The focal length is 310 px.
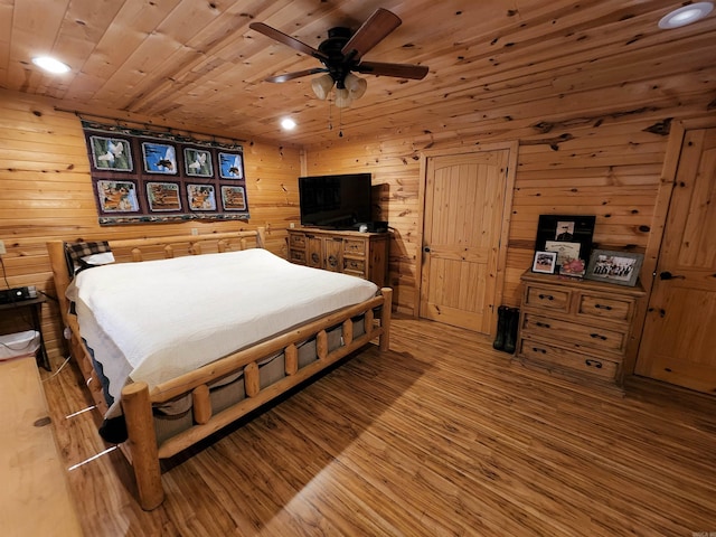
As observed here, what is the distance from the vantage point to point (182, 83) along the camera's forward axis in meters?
2.49

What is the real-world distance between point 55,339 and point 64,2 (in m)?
2.91

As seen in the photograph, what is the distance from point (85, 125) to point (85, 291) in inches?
67.9

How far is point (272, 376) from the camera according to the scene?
82.4 inches

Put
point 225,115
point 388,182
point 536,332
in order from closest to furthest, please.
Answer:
point 536,332, point 225,115, point 388,182

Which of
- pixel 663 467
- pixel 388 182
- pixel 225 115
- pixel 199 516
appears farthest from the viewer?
pixel 388 182

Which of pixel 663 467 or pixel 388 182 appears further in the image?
pixel 388 182

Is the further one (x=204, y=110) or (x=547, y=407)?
(x=204, y=110)

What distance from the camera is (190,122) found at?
11.9 ft

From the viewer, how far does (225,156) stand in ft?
13.2

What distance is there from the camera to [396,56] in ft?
6.65

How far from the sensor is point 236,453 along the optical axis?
6.20ft

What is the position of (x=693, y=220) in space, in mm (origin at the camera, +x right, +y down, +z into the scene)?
(2629, -373, 2404)

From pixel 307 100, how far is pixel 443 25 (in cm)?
152

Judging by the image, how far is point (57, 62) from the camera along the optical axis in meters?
2.10

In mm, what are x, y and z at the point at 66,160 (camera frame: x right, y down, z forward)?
(-2766, -1025, 2908)

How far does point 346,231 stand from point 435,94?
76.0 inches

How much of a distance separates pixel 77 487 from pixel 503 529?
2.21 meters

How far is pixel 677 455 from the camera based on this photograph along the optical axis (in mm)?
1886

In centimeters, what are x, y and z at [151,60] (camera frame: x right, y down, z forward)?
(-142, -143, 211)

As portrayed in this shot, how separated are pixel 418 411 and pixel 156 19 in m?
2.91

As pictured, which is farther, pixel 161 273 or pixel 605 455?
pixel 161 273

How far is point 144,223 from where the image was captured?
3451mm
